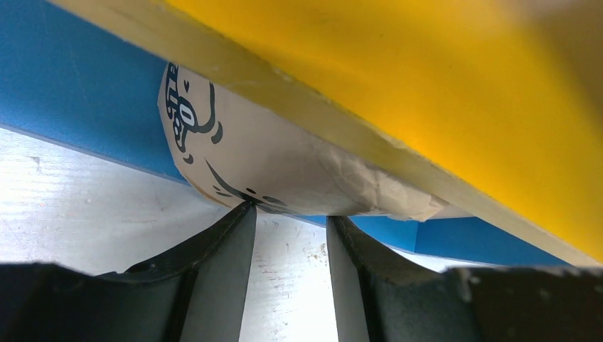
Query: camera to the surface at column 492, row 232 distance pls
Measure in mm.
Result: It's roughly 214 mm from the lens.
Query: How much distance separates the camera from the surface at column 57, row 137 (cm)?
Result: Roughly 13.4 cm from the viewpoint.
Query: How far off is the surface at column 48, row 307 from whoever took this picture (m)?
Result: Its depth is about 0.033 m.
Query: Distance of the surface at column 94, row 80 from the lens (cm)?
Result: Approximately 14.1 cm.
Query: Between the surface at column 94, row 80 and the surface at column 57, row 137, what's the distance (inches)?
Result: About 1.2 in apart.
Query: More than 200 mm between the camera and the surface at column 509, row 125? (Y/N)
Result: N.
